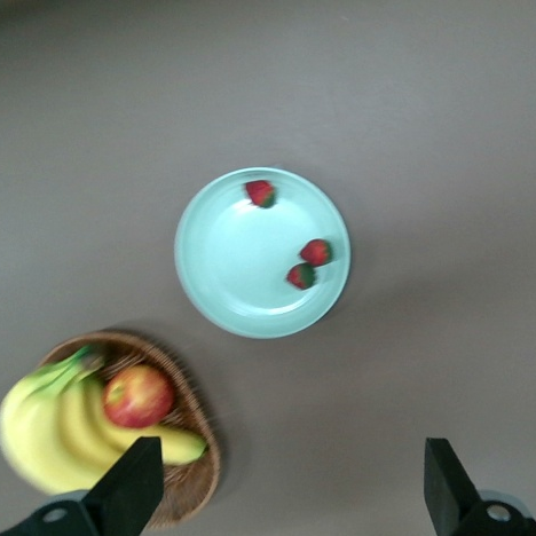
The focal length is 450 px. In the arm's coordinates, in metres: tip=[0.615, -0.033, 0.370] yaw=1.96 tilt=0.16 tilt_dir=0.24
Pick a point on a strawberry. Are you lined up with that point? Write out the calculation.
Strawberry: at (315, 252)
Going straight down, the gripper lands at: (321, 259)
Gap right in the picture ≈ -0.006 m
Gap up in the picture ≈ 0.008 m
Picture right, in the arm's axes = (cos(yaw), sin(yaw)) = (cos(1.96), sin(1.96)) = (-0.379, 0.925)
Picture up, in the arm's axes = (-sin(yaw), cos(yaw)) = (-0.925, -0.379)
Move = gap right × picture right + gap up × picture up = -0.006 × (-0.379, 0.925) + 0.008 × (-0.925, -0.379) = (-0.005, -0.009) m
New position = tip + move = (0.615, -0.033) + (-0.005, -0.009) = (0.610, -0.042) m
Length of the move = √((-0.005)² + (-0.009)²) = 0.010 m
Lined up (within 0.02 m)? 0.010 < 0.02, so yes
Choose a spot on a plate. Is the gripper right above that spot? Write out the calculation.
Plate: at (236, 249)
Going straight down, the gripper lands at: (321, 259)
Gap right in the picture ≈ -0.100 m
Gap up in the picture ≈ 0.010 m
Picture right, in the arm's axes = (cos(yaw), sin(yaw)) = (cos(1.96), sin(1.96)) = (-0.379, 0.925)
Picture up, in the arm's axes = (-sin(yaw), cos(yaw)) = (-0.925, -0.379)
Move = gap right × picture right + gap up × picture up = -0.100 × (-0.379, 0.925) + 0.010 × (-0.925, -0.379) = (0.029, -0.096) m
New position = tip + move = (0.615, -0.033) + (0.029, -0.096) = (0.644, -0.129) m
Length of the move = √(0.029² + (-0.096)²) = 0.100 m
Lined up (within 0.02 m)? 0.100 ≥ 0.02, so no
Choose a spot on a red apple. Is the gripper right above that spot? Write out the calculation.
Red apple: at (140, 394)
Going straight down, the gripper lands at: (321, 259)
Gap right in the picture ≈ -0.210 m
Gap up in the picture ≈ -0.149 m
Picture right, in the arm's axes = (cos(yaw), sin(yaw)) = (cos(1.96), sin(1.96)) = (-0.379, 0.925)
Picture up, in the arm's axes = (-sin(yaw), cos(yaw)) = (-0.925, -0.379)
Move = gap right × picture right + gap up × picture up = -0.210 × (-0.379, 0.925) + (-0.149) × (-0.925, -0.379) = (0.217, -0.138) m
New position = tip + move = (0.615, -0.033) + (0.217, -0.138) = (0.832, -0.171) m
Length of the move = √(0.217² + (-0.138)²) = 0.257 m
Lined up (within 0.02 m)? 0.257 ≥ 0.02, so no
